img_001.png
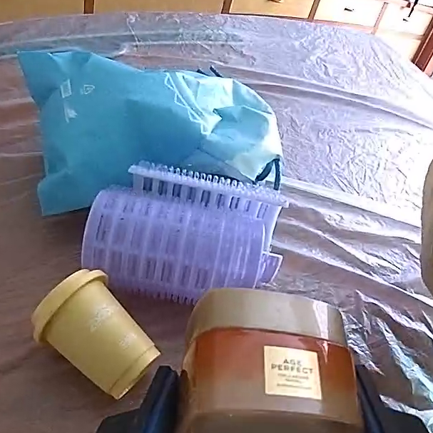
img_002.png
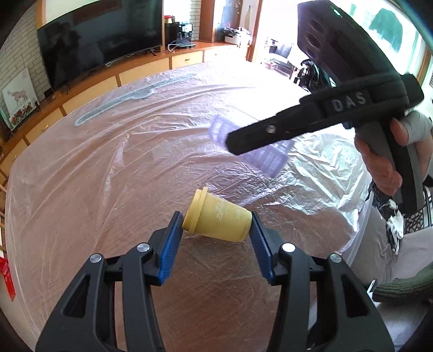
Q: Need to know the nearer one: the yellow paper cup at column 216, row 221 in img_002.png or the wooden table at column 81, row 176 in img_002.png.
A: the yellow paper cup
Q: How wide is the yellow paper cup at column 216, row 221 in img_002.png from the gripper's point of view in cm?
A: 2.8 centimeters
